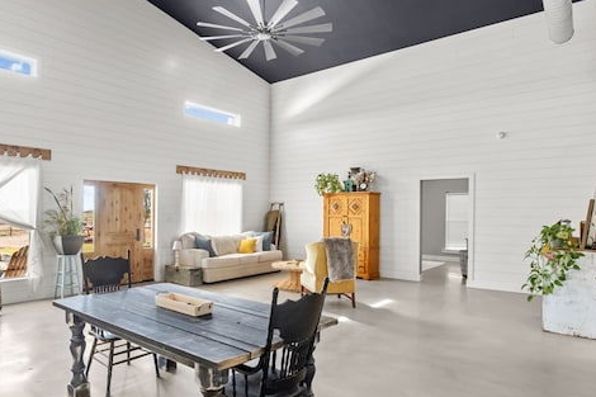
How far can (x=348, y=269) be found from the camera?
563cm

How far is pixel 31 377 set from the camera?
10.2ft

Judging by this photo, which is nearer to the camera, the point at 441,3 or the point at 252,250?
the point at 441,3

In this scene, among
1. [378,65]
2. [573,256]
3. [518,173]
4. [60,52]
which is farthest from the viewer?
[378,65]

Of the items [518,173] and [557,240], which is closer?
[557,240]

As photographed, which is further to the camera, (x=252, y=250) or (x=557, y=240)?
(x=252, y=250)

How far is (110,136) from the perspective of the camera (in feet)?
21.5

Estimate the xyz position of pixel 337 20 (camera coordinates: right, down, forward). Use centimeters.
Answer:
(65, -300, 703)

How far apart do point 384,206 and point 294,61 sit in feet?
11.5

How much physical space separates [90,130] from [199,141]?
2.24 metres

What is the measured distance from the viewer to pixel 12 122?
17.6ft

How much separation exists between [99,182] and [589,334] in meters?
6.83

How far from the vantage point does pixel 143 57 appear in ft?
23.1

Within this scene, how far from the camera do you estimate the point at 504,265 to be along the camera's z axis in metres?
7.06

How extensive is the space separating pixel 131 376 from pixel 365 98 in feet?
22.2

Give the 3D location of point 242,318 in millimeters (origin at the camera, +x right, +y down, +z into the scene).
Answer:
(-347, 743, 2515)

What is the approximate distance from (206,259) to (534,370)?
5.07 meters

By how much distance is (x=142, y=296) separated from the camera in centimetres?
303

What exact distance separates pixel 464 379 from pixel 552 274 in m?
2.12

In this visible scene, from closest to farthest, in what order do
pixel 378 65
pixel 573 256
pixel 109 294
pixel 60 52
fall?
pixel 109 294 < pixel 573 256 < pixel 60 52 < pixel 378 65

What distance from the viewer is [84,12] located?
615cm

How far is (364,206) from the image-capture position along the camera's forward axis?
311 inches

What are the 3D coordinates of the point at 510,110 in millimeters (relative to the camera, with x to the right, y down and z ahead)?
(3396, -1417, 7020)
